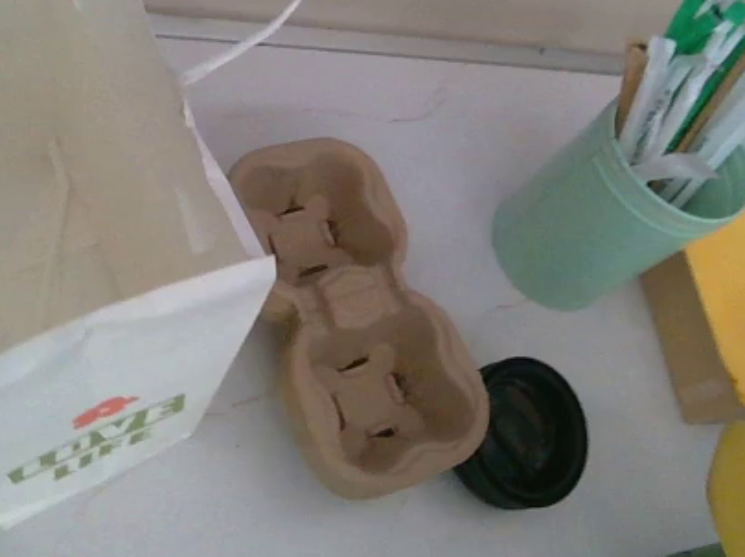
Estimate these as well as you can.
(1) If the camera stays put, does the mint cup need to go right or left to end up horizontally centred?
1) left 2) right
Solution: 1
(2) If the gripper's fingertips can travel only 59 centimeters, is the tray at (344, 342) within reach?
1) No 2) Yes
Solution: 2
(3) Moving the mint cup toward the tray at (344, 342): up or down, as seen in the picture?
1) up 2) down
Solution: 2
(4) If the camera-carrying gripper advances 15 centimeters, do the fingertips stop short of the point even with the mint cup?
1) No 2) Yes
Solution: 2
